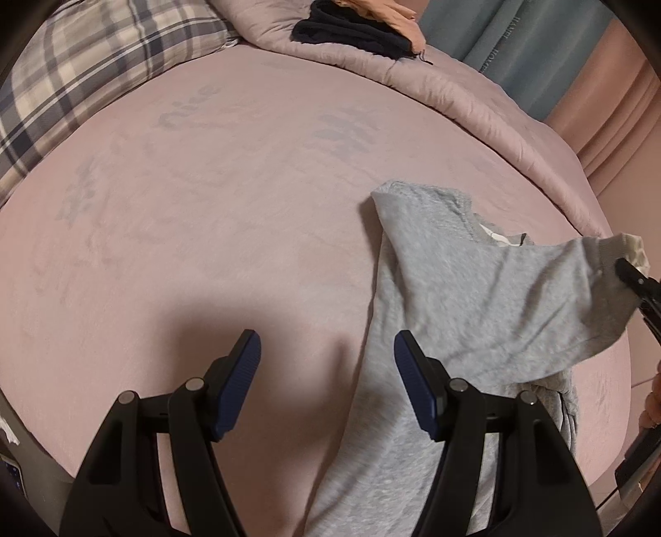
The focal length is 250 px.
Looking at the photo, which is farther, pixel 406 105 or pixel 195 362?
pixel 406 105

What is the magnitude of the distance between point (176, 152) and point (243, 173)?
0.294 feet

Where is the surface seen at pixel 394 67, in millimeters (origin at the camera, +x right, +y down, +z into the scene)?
(138, -448, 413)

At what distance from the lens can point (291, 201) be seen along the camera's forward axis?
22.2 centimetres

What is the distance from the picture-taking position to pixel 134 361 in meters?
0.125

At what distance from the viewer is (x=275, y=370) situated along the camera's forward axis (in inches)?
6.04

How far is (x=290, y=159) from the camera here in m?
0.250

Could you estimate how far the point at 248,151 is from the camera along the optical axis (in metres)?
0.241

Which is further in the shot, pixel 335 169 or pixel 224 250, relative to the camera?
pixel 335 169

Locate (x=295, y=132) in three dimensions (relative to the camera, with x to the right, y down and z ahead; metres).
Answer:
(-0.044, -0.170, 0.277)

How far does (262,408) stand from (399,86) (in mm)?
613

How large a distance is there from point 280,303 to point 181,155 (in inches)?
7.67

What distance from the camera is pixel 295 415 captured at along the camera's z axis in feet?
0.467

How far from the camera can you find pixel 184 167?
21.0 centimetres

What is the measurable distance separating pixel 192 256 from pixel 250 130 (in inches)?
7.06

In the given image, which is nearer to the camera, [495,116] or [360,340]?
[360,340]

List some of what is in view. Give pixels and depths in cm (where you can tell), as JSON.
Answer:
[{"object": "plaid pillow", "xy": [82, 82]}, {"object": "pink bed sheet", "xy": [207, 215], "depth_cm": 19.2}, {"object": "rolled pink duvet", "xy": [455, 95], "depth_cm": 41.6}, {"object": "small grey sweatshirt", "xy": [474, 288], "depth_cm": 22.3}]

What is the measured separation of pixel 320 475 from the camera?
125 millimetres
